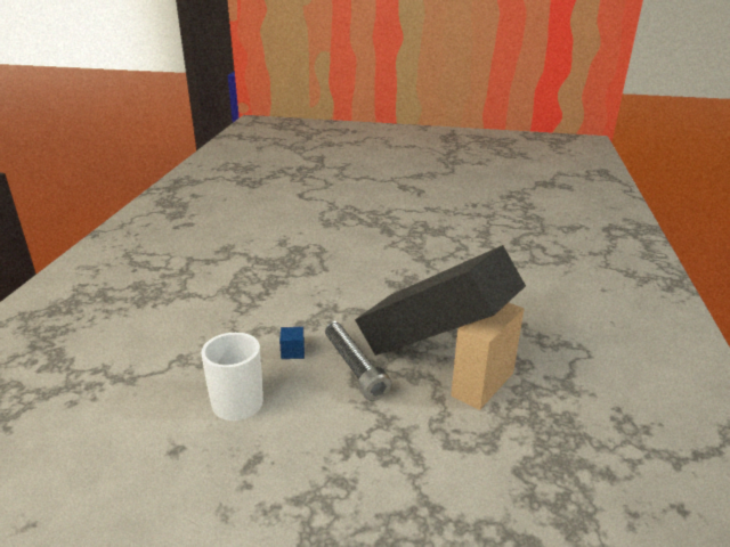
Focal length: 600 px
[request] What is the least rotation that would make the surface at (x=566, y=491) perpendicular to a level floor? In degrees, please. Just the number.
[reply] 90
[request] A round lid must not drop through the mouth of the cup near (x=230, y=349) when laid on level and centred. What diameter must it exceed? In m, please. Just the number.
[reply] 0.045
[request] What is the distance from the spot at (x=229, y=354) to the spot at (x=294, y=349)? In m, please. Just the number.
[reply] 0.078
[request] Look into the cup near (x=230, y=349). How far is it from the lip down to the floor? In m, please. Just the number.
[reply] 0.062
